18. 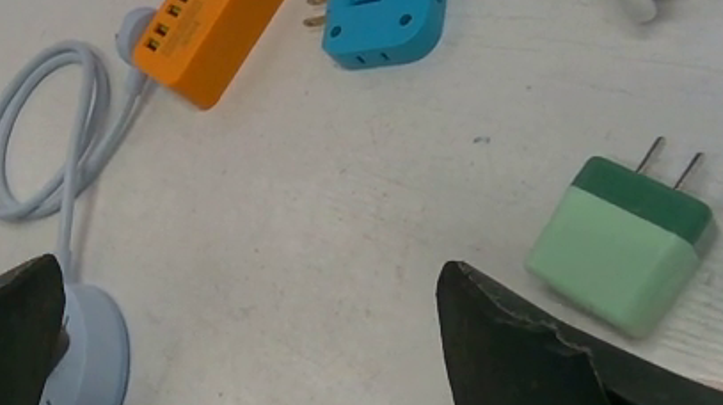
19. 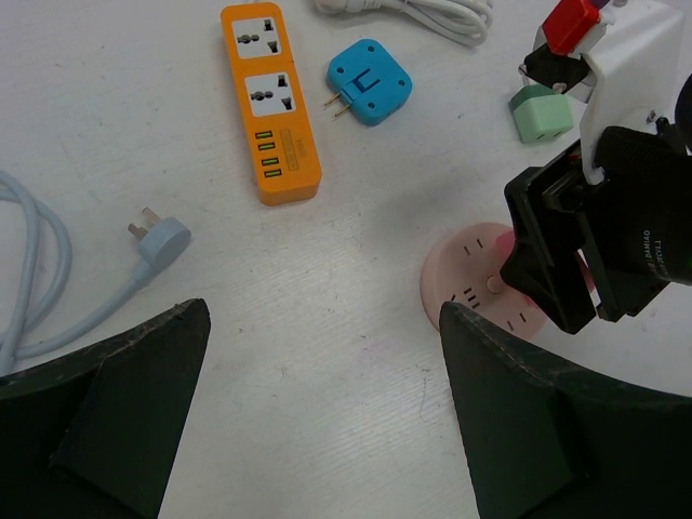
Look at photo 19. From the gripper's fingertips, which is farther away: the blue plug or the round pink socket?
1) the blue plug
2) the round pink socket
1
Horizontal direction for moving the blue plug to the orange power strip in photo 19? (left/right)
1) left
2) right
1
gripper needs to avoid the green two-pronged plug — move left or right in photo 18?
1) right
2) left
2
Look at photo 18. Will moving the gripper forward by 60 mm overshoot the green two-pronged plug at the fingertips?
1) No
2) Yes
2
